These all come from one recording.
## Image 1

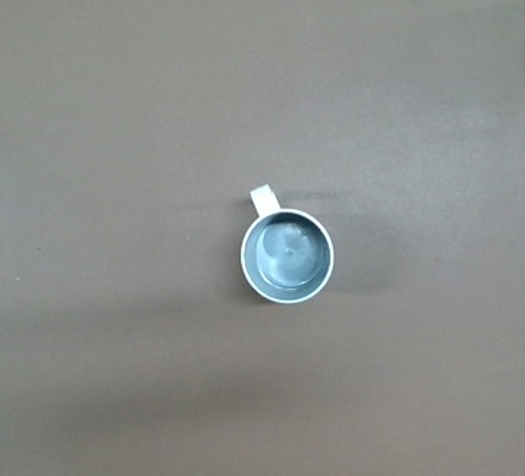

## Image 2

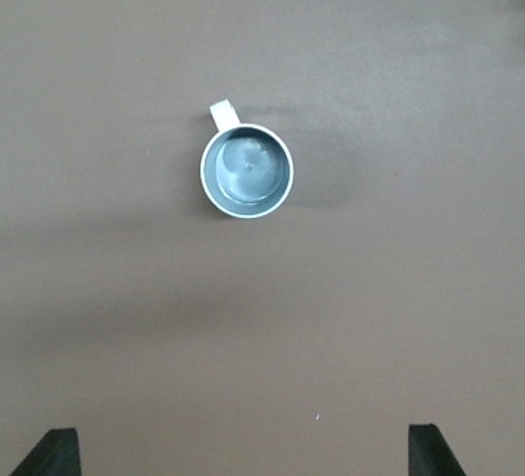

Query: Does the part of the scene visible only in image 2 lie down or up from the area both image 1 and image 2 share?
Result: down
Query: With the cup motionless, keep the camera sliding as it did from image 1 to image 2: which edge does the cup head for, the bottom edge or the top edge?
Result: the top edge
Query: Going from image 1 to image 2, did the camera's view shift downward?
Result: yes
